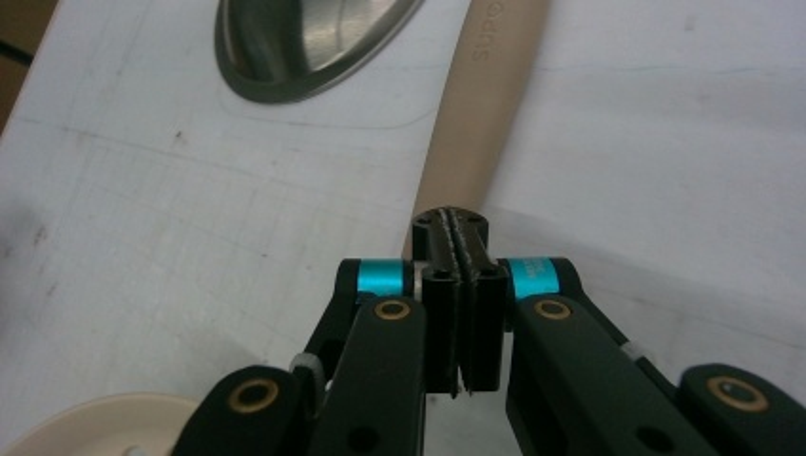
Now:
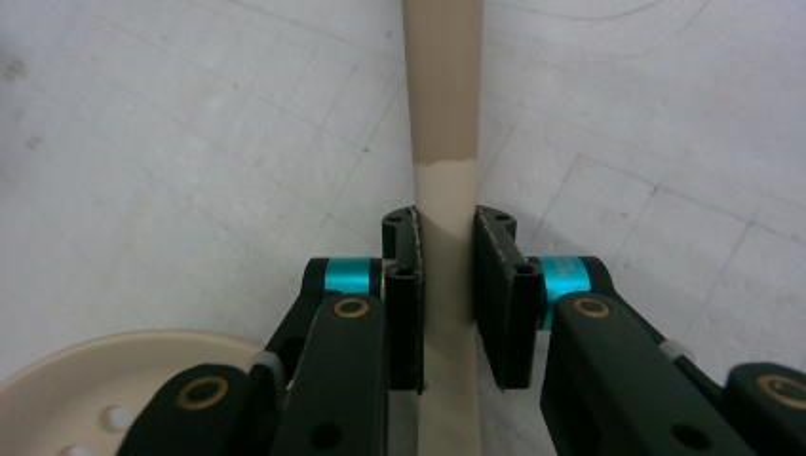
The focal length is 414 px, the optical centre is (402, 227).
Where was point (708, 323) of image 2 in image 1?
hidden
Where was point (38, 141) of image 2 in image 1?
[54, 289]
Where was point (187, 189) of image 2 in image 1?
[151, 309]
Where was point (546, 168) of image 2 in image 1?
[380, 247]
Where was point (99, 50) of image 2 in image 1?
[94, 209]
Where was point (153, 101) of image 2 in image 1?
[128, 243]
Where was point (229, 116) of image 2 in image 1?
[177, 245]
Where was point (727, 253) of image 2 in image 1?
hidden
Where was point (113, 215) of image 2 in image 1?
[103, 340]
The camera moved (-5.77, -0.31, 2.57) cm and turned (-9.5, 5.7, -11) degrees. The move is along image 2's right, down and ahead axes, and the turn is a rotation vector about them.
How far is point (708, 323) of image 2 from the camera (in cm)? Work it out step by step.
Same point in image 1: hidden, so can't triangulate
Depth by eye ≈ 8.9 cm
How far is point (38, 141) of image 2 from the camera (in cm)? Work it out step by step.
Same point in image 1: (54, 289)
Lens distortion: small
With the camera's turn undone = (54, 289) rotated by (9.5, -5.7, 11) degrees = (-23, 145)
Parallax in x = -23 - 38 = -61 px
Pixels from centre = -23 - 402 = -425 px
Depth = (focal length * move right - pixels from centre * move ahead) / parallax = (414 * (-5.77) - (-425) * 2.57) / (-61) = (-2388.78 - (-1092.25)) / (-61) = -1296.53 / (-61) = 21.3 cm
